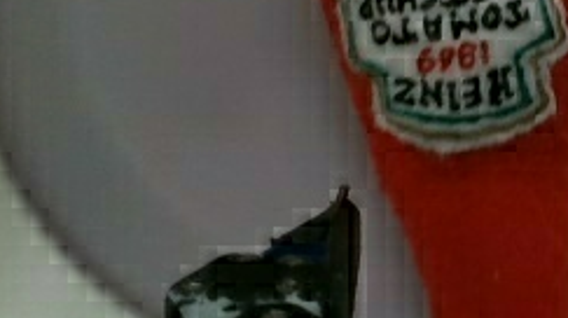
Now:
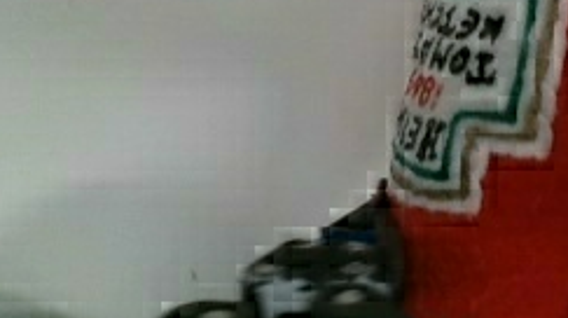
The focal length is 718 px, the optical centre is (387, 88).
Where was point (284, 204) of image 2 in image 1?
out of view
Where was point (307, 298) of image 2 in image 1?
on the gripper
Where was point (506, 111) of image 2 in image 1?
moved
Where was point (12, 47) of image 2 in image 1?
out of view
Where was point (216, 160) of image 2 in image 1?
out of view
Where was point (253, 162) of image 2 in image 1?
out of view
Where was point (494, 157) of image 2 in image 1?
moved
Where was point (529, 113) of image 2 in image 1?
moved
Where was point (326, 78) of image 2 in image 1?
out of view
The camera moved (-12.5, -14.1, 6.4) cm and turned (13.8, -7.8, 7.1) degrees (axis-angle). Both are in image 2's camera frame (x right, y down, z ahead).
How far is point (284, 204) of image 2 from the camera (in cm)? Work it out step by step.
Match in image 1: out of view, so can't triangulate
Depth by eye ~ 20.0 cm
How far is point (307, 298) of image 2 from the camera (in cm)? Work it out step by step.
Match in image 1: it moves with the camera, so can't triangulate
Depth by eye ~ 10.9 cm
